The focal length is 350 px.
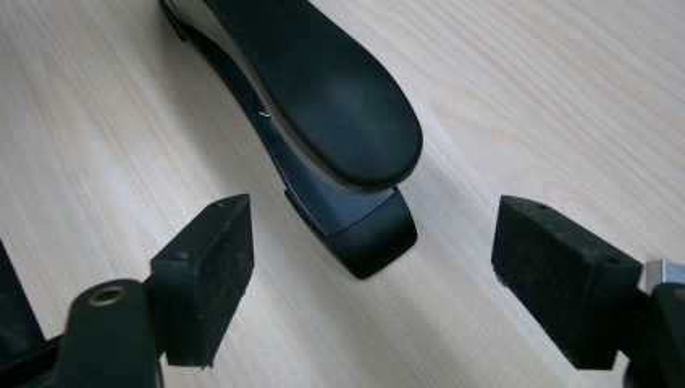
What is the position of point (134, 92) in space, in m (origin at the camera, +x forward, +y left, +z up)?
(0.221, 0.131, 0.064)

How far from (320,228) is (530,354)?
0.12 m

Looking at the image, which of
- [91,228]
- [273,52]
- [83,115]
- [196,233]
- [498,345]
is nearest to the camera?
[196,233]

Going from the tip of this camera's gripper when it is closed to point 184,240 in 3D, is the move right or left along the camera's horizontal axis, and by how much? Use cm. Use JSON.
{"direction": "left", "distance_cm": 4.1}

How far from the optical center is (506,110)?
8.22 inches

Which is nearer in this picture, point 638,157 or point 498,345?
point 498,345

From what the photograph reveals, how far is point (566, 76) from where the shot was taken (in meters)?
0.21

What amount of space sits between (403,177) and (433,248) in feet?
0.34

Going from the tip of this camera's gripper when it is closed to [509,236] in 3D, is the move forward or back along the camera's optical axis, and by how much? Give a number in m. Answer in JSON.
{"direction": "back", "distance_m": 0.019}

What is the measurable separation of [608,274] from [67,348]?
0.09 meters

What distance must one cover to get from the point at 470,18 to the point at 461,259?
160 mm

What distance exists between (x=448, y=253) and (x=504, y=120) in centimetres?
8.8

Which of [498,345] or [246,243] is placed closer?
[246,243]

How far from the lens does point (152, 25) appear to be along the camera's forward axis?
0.24m

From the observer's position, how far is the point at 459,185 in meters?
0.20

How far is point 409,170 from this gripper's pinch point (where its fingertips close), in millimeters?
25

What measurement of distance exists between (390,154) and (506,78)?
0.537 feet

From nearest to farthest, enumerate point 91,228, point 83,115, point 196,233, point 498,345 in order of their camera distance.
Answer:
1. point 196,233
2. point 498,345
3. point 91,228
4. point 83,115

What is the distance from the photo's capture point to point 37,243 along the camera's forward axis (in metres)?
0.19

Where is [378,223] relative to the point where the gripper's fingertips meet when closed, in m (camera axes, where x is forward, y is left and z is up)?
(0.063, -0.010, -0.009)

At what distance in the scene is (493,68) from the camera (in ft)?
0.72

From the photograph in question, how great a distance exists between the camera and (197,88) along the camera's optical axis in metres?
0.22

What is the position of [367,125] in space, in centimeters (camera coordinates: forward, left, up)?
(9.5, -0.7, 1.9)

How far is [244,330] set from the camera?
17.4 centimetres

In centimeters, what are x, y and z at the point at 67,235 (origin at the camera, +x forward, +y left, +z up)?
(19.3, 15.2, -2.3)

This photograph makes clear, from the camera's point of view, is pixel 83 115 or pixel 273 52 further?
pixel 83 115

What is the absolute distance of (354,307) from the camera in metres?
0.18
